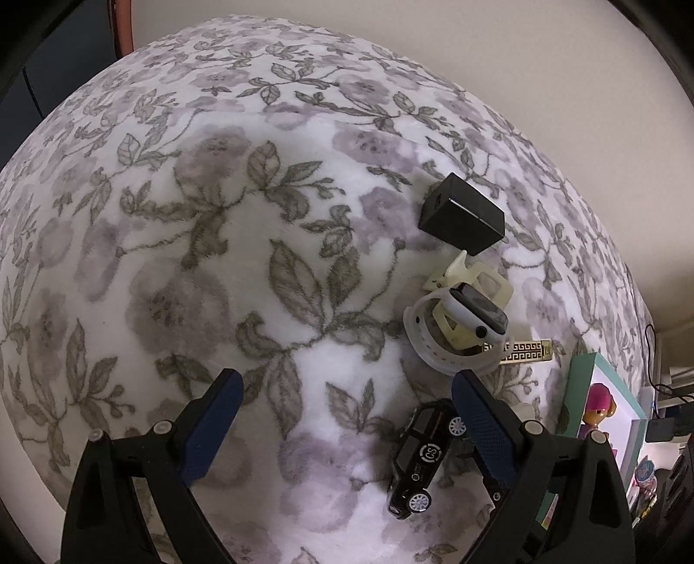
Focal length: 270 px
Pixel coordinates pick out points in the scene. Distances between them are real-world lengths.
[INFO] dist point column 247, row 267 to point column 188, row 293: 1.5 inches.
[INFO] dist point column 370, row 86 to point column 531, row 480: 13.7 inches.
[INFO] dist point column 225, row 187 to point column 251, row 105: 4.3 inches.
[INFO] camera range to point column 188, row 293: 5.3 inches.
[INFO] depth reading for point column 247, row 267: 5.8 inches.
